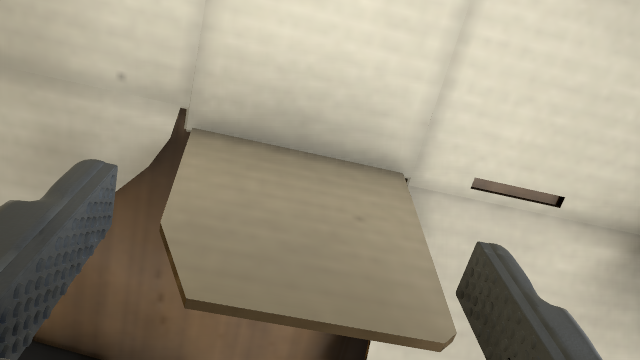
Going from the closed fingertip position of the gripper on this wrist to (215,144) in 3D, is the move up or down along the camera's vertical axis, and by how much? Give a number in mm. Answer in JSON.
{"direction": "up", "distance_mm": 28}

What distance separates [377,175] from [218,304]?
89 millimetres

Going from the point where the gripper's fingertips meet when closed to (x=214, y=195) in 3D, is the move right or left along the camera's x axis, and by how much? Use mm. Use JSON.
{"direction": "left", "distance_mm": 23}

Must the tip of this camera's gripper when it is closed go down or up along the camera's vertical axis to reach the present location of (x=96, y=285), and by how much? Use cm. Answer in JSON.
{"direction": "down", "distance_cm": 2.7}

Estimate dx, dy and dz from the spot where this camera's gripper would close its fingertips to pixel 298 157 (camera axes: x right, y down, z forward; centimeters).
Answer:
(-0.1, -2.4, 2.7)

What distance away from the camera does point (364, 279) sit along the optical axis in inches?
5.03

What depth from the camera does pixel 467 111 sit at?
180 millimetres

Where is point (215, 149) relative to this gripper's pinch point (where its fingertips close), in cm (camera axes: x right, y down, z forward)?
(-2.8, -2.6, 1.7)

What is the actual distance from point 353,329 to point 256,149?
82 millimetres

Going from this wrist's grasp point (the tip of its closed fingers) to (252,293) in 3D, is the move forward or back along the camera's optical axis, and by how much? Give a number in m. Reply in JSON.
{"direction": "back", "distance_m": 0.038}

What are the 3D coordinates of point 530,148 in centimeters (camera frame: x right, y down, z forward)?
(7.7, -1.1, 18.7)

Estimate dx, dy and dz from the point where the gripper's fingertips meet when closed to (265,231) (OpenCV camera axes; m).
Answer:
(-0.008, -0.002, -0.016)

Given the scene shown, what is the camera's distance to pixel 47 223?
108 mm

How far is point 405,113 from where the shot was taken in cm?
18.0

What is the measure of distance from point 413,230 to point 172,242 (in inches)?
2.80

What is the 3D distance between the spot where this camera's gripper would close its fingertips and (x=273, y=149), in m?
0.039

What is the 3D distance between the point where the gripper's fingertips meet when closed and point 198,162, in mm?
38

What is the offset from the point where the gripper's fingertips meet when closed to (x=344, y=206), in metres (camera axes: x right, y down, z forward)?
(0.014, -0.008, 0.005)

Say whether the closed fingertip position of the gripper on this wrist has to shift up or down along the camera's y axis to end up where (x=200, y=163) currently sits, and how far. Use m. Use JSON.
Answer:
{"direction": "up", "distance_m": 0.021}

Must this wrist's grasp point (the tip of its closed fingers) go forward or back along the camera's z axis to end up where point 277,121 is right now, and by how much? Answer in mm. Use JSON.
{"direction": "forward", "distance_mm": 28}
